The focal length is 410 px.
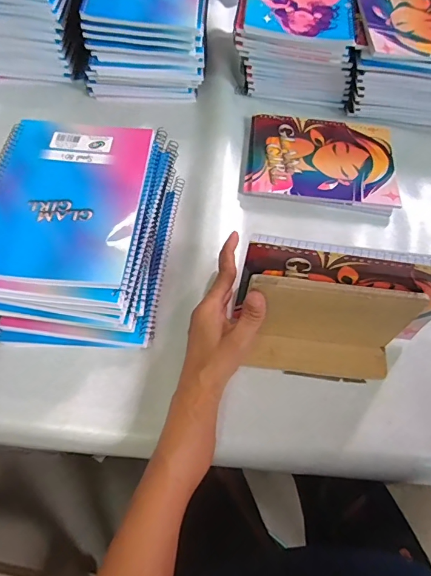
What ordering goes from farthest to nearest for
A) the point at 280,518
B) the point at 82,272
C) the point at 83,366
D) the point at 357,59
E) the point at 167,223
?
the point at 280,518, the point at 357,59, the point at 167,223, the point at 83,366, the point at 82,272

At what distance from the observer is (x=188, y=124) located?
608 millimetres

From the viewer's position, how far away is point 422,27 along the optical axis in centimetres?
55.8

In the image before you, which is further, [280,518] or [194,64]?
[280,518]

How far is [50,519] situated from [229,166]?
1021 millimetres

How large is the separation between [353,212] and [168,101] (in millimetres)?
323

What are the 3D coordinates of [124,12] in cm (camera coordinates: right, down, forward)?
(-11.8, -35.8, 53.2)

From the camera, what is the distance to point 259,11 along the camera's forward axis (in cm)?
54.9

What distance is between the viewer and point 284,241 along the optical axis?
1.058 ft

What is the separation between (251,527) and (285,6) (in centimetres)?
69.7

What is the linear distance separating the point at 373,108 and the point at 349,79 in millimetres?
56

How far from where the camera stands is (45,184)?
416mm

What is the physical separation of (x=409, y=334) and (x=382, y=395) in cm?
7.3

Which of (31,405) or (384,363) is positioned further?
(384,363)

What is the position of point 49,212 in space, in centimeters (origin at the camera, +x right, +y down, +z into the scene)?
(-15.8, -7.3, 39.7)

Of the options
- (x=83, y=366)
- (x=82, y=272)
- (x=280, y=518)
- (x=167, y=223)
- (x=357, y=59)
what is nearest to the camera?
(x=82, y=272)

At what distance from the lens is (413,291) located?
14.21 inches

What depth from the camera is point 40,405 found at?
0.399 meters

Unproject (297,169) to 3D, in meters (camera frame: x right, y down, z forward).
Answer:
(0.113, -0.162, 0.557)

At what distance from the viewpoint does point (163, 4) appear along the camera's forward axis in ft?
1.794

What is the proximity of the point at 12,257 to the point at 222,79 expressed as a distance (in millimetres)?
449

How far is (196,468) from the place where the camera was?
0.356 m

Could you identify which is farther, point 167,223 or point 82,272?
point 167,223
